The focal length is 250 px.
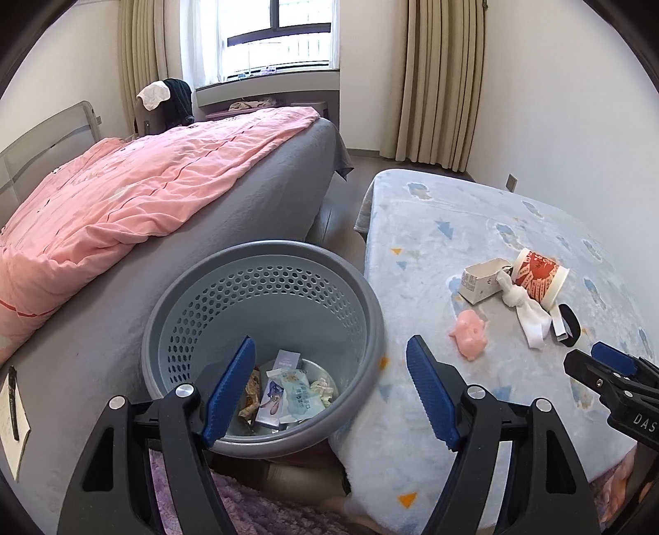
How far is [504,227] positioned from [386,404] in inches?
16.65

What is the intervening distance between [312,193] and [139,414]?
80.6cm

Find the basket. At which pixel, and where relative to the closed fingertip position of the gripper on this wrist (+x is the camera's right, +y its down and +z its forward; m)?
(263,329), offset (-0.115, 0.049, 0.290)

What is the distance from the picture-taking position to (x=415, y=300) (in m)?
0.284

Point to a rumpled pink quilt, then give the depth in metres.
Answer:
(136, 185), 0.366 metres

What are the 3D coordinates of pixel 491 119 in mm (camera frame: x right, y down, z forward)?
(1064, -1068, 1162)

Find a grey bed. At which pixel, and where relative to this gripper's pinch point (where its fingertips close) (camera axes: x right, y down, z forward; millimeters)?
(255, 214), offset (-142, -161, 326)

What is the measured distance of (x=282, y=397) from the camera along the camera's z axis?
0.360m

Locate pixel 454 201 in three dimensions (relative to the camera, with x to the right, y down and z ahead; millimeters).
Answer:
(258, -165, 467)

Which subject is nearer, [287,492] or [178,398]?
[178,398]

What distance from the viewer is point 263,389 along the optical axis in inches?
17.02

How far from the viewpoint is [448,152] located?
5.310 ft

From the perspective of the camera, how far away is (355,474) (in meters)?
0.156

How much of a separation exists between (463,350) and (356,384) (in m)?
0.115

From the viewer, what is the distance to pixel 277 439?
0.524 ft

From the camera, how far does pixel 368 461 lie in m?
0.163

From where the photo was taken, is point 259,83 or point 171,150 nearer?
point 171,150

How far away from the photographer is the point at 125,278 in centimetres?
26.7

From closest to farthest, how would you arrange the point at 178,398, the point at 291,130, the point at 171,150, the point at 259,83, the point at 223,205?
the point at 178,398
the point at 223,205
the point at 171,150
the point at 291,130
the point at 259,83

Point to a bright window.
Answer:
(280,37)

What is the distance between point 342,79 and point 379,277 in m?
1.923
